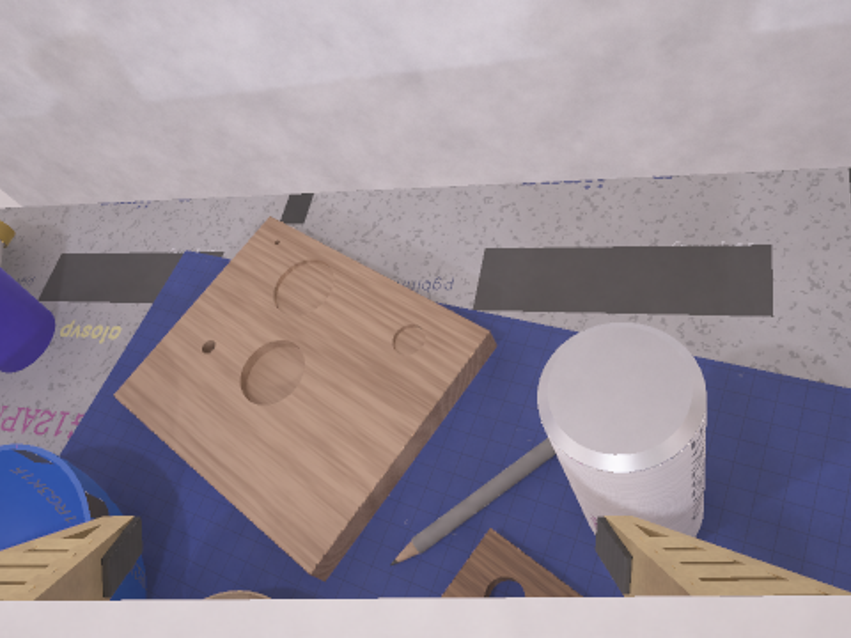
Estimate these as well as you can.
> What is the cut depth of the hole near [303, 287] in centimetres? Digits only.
0.4
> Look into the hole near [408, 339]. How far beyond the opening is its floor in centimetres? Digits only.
0.4
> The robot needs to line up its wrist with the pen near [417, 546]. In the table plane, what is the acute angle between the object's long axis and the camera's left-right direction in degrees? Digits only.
32
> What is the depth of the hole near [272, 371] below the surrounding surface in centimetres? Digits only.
0.8
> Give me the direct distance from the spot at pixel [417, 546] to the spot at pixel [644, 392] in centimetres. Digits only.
17.2
